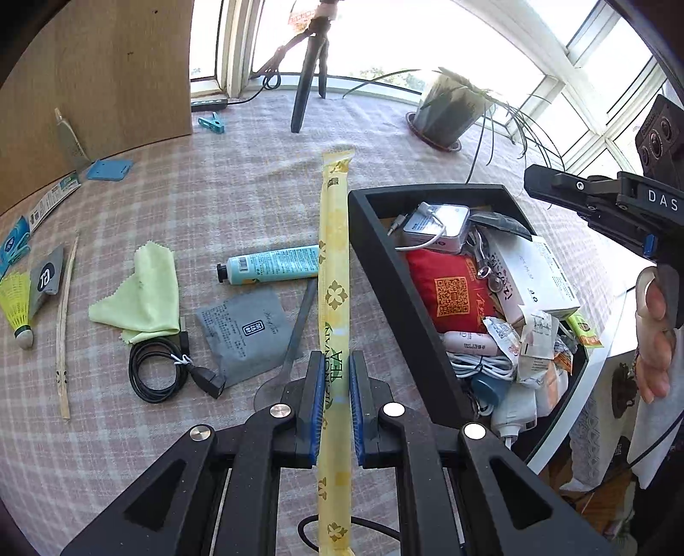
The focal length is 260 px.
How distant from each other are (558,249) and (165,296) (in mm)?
722

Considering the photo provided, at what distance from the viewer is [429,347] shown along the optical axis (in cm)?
20.3

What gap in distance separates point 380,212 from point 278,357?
0.188 metres

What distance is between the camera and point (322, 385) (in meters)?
0.096

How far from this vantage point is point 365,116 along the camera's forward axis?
0.407 meters

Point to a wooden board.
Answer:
(98,73)

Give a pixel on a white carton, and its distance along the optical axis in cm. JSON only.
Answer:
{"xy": [535, 274], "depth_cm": 23.8}

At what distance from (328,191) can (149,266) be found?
0.197m

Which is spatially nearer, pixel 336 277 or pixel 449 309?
pixel 336 277

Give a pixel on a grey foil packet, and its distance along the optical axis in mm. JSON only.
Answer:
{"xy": [244, 329], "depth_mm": 211}

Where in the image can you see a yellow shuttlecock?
[17, 308]

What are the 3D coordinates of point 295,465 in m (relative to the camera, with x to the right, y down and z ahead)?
(-0.012, 0.050, 0.062)

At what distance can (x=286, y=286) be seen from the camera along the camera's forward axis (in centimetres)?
24.1

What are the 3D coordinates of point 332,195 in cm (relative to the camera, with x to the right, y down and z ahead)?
(-0.3, -5.1, 13.5)

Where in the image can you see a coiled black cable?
(156, 372)

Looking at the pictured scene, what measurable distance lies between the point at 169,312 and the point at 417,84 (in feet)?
2.190

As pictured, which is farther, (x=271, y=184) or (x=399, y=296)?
(x=271, y=184)

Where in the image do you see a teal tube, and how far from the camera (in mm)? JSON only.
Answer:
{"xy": [272, 265], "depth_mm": 233}

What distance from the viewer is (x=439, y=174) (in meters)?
0.388

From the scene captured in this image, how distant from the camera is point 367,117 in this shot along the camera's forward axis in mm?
406

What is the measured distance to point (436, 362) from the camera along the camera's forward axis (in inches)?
7.81

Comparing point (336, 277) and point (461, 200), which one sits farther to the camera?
point (461, 200)

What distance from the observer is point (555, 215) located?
52.3 cm
